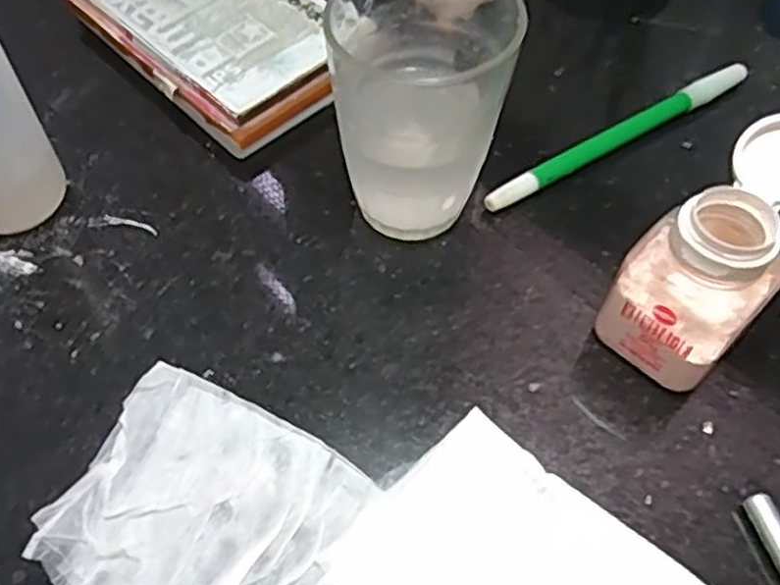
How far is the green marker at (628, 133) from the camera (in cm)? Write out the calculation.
Opposite edges: (483, 206), (748, 68)
Real size parallel to the image plane ~ 13.3 cm
Apparent size = sqrt((748 - 483)**2 + (206 - 68)**2) = 299 px
Focal length ~ 740 px
Depth = focal length * real size / apparent size = 740 * 13.3 / 299 = 32.9 cm
